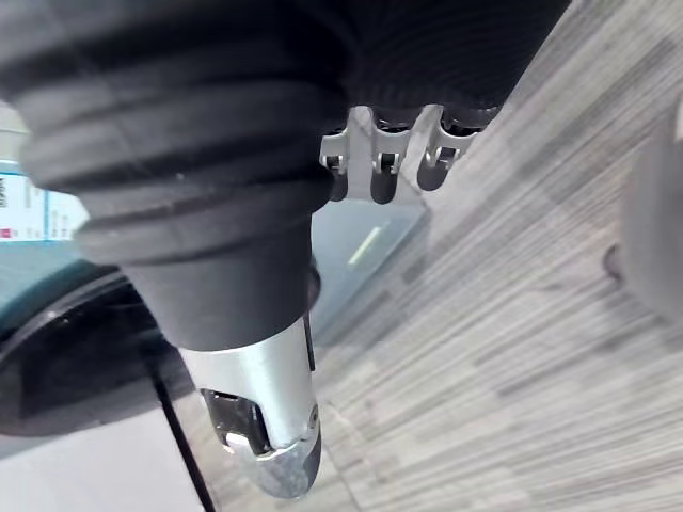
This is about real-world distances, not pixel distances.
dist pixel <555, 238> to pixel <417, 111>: 52 centimetres.
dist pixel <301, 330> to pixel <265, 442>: 3 centimetres.
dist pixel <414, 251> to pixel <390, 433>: 45 centimetres.
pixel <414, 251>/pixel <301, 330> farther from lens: Pixel <414, 251>.
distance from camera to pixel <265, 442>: 9 centimetres.
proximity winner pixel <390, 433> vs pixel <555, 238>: Pixel <555, 238>.
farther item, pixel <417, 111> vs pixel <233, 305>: Pixel <417, 111>.
